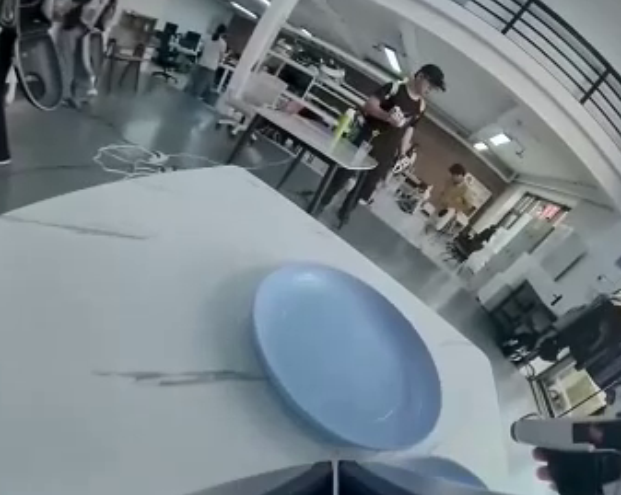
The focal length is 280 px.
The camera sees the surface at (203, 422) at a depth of 6.9 inches.
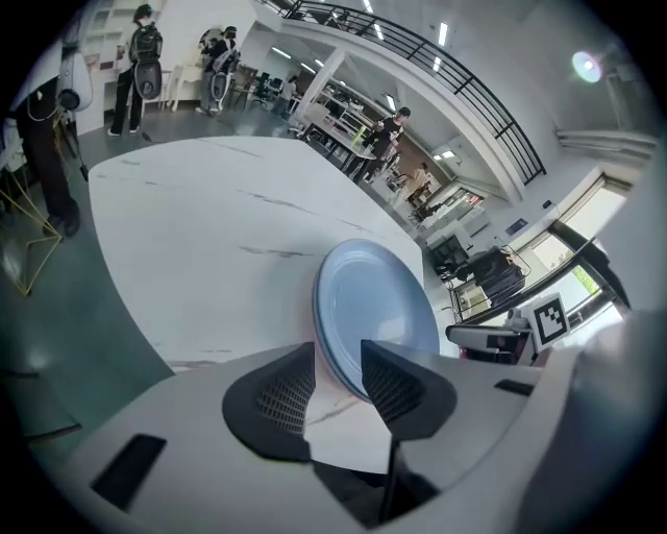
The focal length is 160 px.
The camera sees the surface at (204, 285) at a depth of 5.6 inches.
